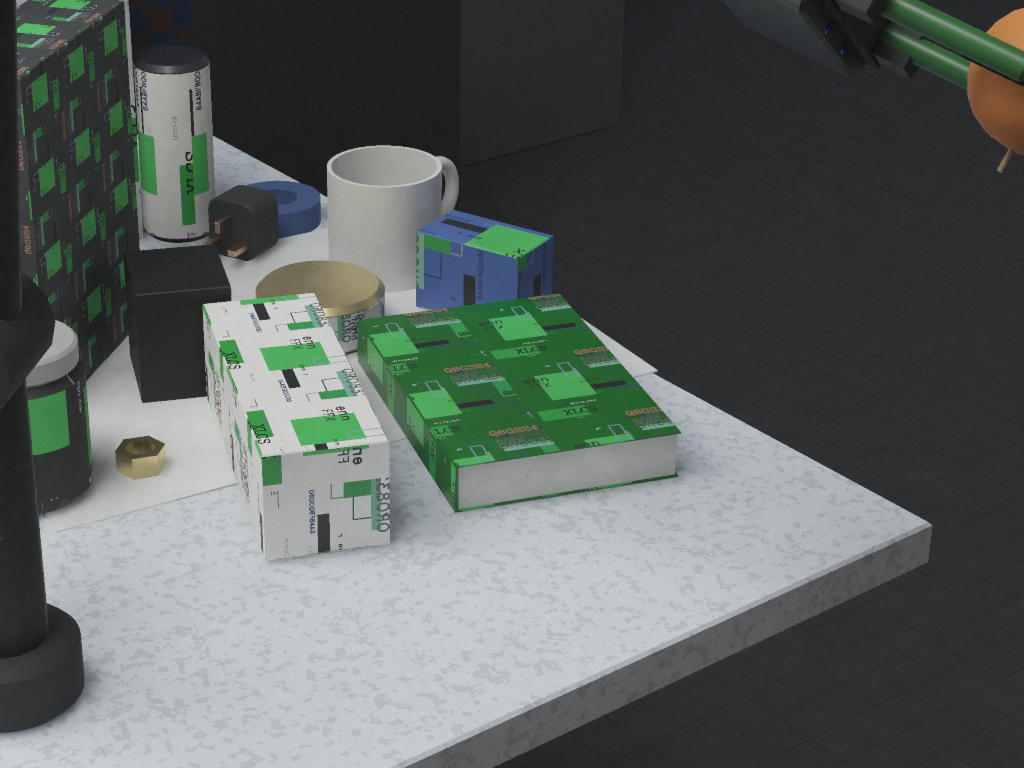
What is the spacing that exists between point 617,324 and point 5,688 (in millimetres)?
2199

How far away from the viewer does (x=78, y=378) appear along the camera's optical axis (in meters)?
1.206

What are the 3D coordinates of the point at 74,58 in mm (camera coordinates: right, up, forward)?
(-260, 194, 1290)

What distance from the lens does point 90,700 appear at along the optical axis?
106.7 centimetres

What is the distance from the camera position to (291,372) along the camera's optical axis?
4.070 ft

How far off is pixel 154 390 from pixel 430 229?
0.749 ft

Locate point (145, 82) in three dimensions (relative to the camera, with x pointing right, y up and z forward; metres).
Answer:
(-0.257, 0.211, 1.517)

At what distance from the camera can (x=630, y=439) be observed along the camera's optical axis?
1252 mm

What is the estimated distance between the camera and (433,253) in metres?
1.452

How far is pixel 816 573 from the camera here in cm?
118.6

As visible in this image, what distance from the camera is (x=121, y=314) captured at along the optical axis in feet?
4.632

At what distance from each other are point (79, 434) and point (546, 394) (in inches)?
10.93

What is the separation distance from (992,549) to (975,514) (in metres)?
0.084

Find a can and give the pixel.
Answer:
[175,142]

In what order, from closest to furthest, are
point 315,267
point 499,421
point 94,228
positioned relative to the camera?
1. point 499,421
2. point 94,228
3. point 315,267

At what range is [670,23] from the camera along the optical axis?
4.472 m

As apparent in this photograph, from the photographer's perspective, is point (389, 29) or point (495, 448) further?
point (389, 29)

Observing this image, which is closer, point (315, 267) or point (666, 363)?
point (315, 267)

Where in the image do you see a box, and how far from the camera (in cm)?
(296,427), 118.2 cm
